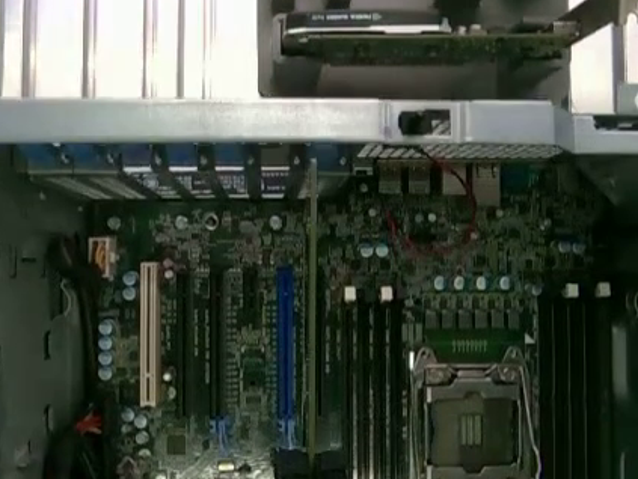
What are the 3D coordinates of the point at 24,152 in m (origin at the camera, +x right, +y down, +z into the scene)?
(-0.126, -0.037, 0.247)

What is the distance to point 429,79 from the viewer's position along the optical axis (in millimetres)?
402

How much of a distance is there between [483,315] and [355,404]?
0.097m

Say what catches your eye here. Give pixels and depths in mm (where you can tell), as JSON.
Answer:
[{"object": "ram", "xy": [314, 317]}, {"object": "socket", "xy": [466, 422], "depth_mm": 373}]

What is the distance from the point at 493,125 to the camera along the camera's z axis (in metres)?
0.230

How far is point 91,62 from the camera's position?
0.382 m

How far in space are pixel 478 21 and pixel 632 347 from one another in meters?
0.230

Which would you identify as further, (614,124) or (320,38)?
(320,38)

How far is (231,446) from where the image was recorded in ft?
1.186

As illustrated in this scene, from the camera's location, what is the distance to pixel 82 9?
38.4 cm

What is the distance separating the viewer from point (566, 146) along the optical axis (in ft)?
0.793

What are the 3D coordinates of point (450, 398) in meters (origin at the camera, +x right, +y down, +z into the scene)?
(0.080, 0.098, 0.369)

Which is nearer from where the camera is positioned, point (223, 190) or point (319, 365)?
point (223, 190)

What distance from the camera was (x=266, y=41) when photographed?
390 mm

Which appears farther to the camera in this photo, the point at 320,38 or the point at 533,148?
the point at 320,38

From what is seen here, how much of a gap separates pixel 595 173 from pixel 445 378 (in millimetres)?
148

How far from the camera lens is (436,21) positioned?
32.3 cm

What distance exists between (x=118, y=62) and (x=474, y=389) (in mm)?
309
